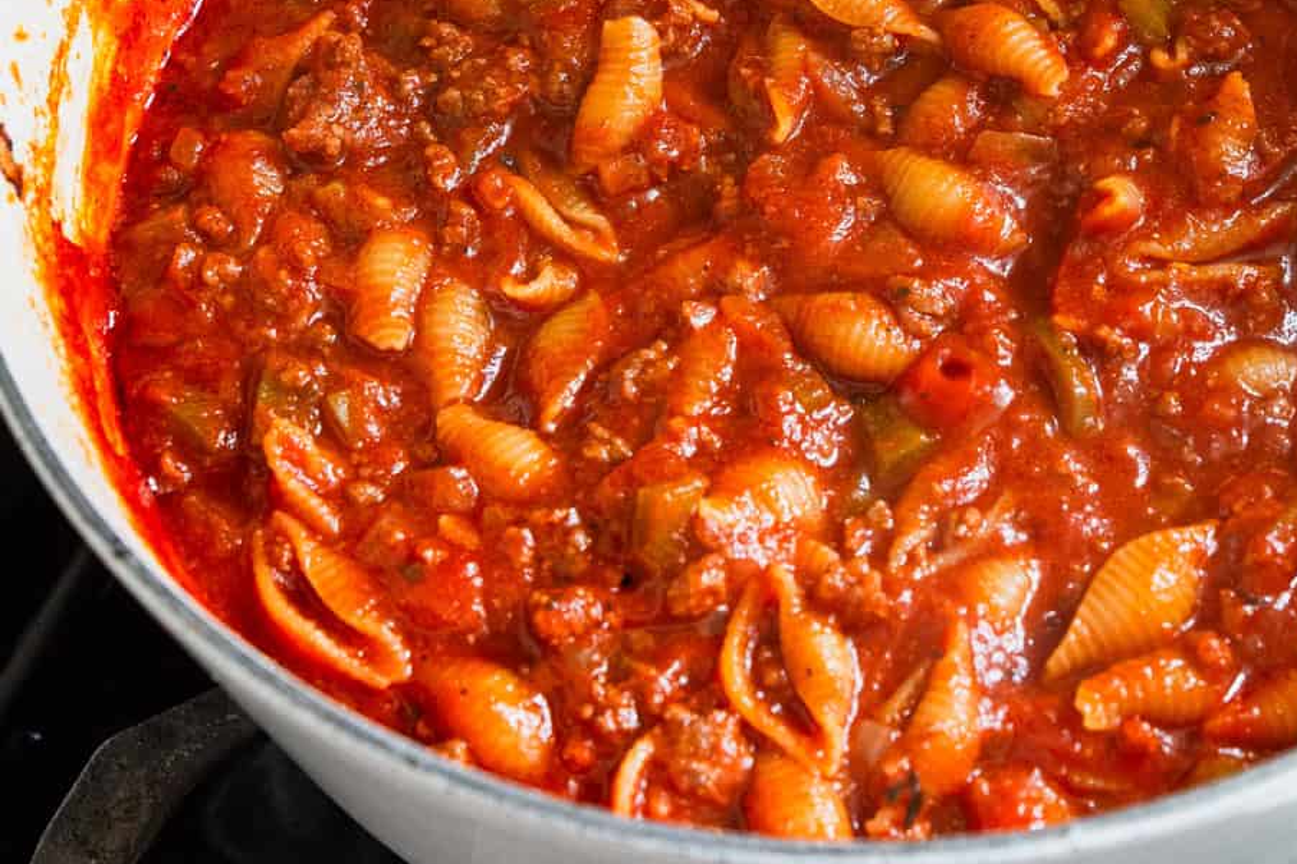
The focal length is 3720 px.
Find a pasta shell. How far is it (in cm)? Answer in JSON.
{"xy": [821, 673], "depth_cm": 57.5}
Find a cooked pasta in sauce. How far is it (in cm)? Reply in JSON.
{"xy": [857, 269], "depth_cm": 62.6}
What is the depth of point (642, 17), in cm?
65.8
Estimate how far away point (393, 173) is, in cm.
65.0
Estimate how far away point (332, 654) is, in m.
0.586
